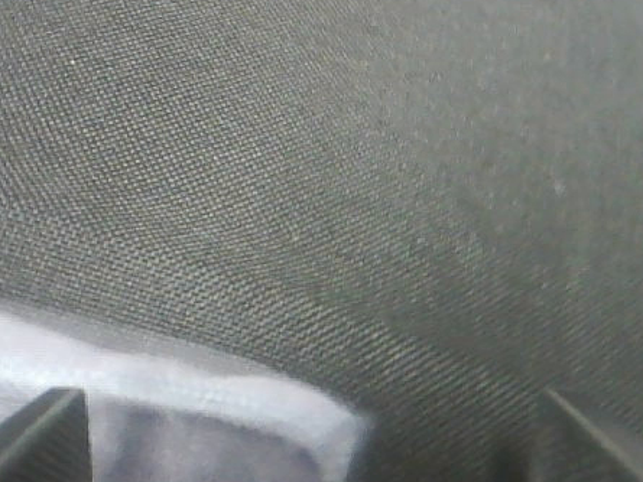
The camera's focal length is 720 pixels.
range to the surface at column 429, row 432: 14.5 cm
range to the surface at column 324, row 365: 14.5 cm
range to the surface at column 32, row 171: 15.3 cm
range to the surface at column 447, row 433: 14.6 cm
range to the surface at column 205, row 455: 13.7 cm
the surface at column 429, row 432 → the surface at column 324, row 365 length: 2.5 cm
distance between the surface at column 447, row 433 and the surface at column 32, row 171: 10.2 cm
